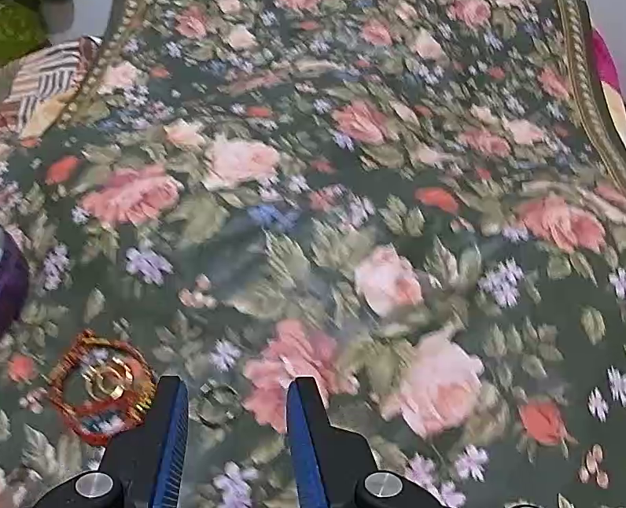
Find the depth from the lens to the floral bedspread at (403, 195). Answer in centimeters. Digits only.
27.0
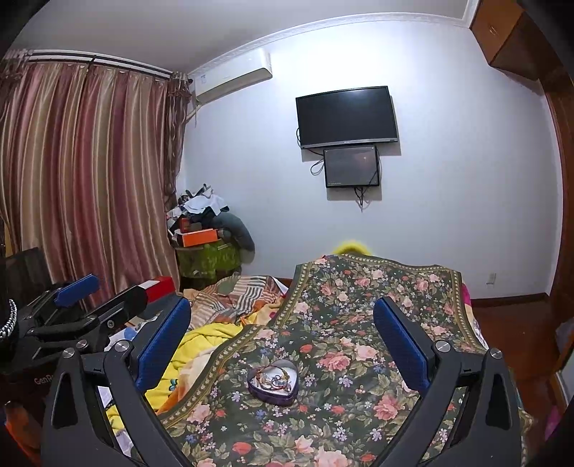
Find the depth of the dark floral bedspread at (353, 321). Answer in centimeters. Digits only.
60.8
